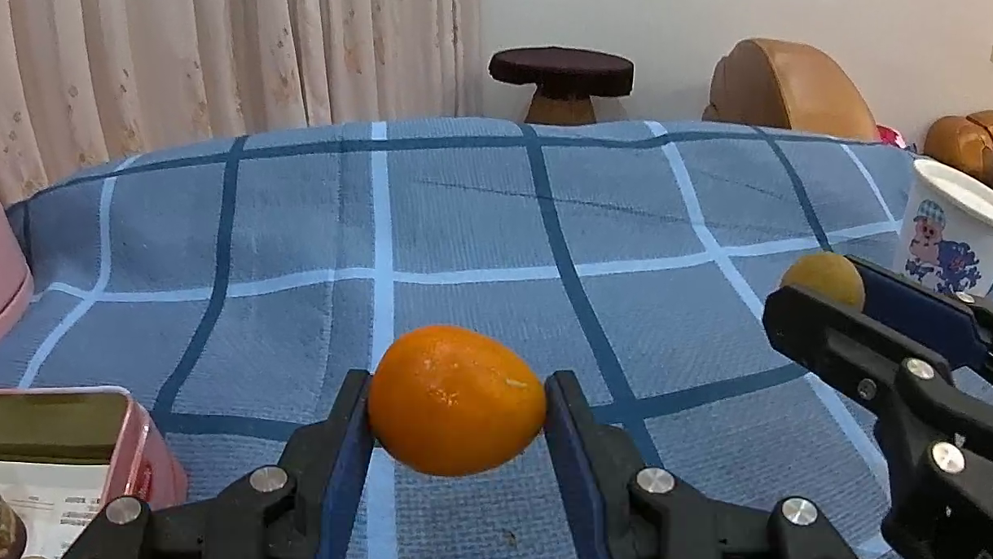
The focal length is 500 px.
Input: To swap the yellow-green fruit @ (824, 272) and the orange fruit @ (458, 405), which way should someone at the camera slide the yellow-green fruit @ (824, 272), right or left?
Output: left
Input: Suppose the wrist-camera picture is spun 180 degrees. Of the orange fruit @ (458, 405) or the yellow-green fruit @ (824, 272), which ends up closer to the image's bottom?
Output: the yellow-green fruit
